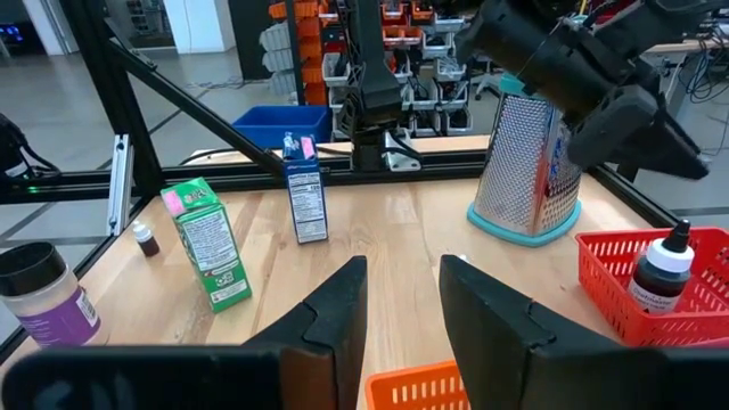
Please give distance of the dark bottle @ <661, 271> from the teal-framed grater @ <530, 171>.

Approximately 16.9cm

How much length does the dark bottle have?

Approximately 7.6cm

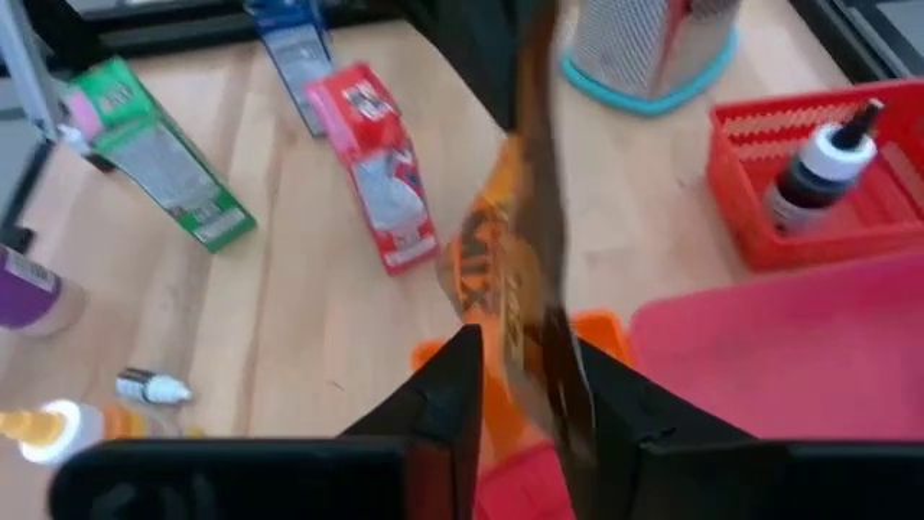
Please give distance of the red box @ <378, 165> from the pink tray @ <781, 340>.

Approximately 26.6cm

